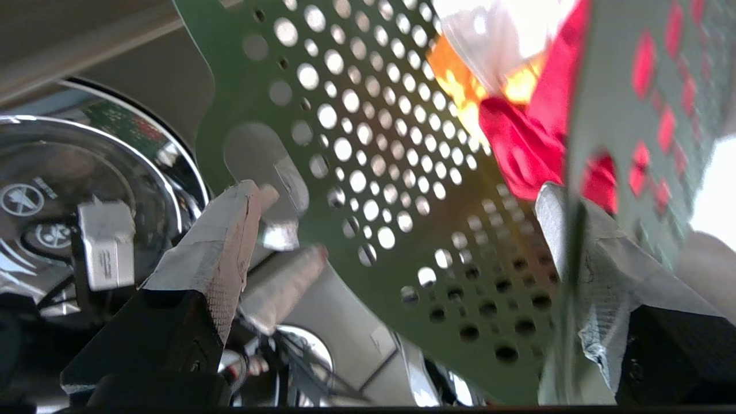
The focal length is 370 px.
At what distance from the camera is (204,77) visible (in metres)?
0.78

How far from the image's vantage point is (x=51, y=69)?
0.65 meters

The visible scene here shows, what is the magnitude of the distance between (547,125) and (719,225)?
0.883 feet

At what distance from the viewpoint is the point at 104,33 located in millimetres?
675

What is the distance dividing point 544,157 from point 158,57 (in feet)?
2.43

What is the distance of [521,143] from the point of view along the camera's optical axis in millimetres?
348

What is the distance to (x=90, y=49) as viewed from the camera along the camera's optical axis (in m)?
0.67

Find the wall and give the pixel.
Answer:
(568, 241)

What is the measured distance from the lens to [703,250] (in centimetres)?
44.3

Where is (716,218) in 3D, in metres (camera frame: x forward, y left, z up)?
(0.412, -0.391, -0.011)

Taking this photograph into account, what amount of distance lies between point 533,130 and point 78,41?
2.545ft

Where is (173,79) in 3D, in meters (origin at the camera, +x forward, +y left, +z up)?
(0.754, 0.396, 0.264)

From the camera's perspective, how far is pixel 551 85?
0.31 metres

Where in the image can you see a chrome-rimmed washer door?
(86, 189)

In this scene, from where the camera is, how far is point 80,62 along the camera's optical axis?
26.10 inches

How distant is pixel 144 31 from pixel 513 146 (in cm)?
72.3

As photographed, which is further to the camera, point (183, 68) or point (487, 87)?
point (183, 68)
